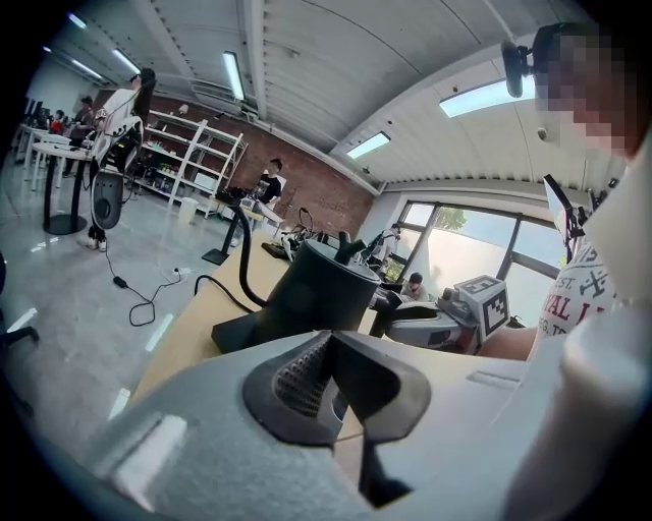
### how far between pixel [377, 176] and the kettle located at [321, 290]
Roughly 4.72 meters.

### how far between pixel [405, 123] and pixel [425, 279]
Roughly 2.68 meters.

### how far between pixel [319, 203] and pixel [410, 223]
Roughly 2.41 meters.

